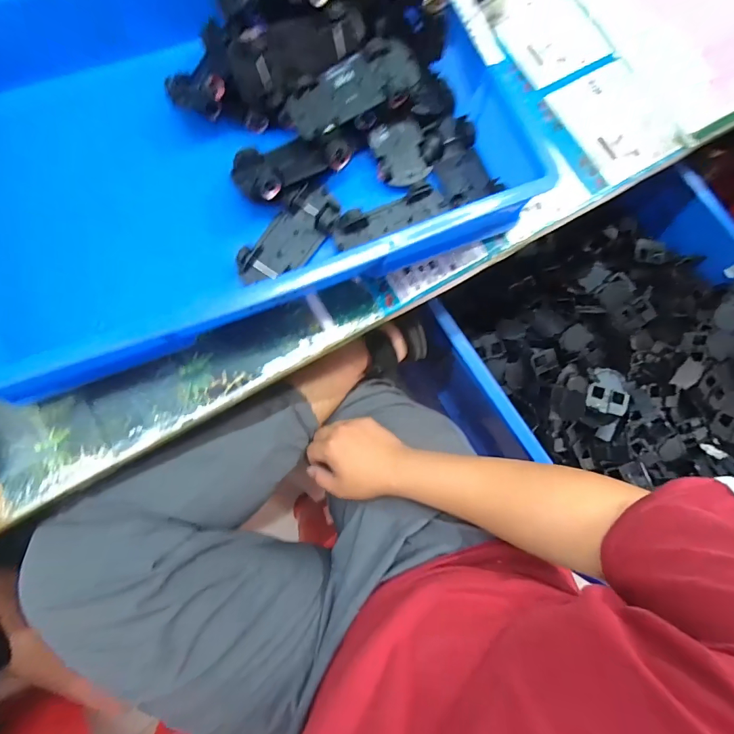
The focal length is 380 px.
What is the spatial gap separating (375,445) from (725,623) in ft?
1.033

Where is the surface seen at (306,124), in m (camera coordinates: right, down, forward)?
(-0.061, -0.245, 0.388)

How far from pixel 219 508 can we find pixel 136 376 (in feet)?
0.532

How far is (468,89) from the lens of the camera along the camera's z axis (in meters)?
0.416

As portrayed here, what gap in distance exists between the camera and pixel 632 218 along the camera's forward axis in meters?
0.657

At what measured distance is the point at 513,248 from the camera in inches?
16.87

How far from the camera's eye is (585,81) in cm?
47.8

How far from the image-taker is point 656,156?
0.456 m

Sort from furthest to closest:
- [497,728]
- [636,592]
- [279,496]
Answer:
1. [279,496]
2. [636,592]
3. [497,728]

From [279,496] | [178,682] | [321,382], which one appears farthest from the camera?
[279,496]

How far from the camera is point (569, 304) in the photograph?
0.608m

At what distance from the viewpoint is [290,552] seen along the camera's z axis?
0.473m

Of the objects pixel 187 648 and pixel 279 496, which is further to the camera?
pixel 279 496

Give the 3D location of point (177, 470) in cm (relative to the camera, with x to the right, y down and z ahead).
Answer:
(-20.1, 11.0, 40.8)

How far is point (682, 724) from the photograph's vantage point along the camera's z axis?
16.2 cm

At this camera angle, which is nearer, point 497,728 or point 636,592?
point 497,728

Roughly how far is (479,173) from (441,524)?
15.56 inches

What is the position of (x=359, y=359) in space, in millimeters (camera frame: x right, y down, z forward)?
(-11, -10, 527)

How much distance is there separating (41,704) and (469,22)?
1.287 meters

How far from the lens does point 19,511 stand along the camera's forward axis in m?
0.353

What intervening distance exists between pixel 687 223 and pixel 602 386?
1.217ft

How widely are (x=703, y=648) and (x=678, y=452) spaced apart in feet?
1.565

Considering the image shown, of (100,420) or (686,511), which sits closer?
(686,511)
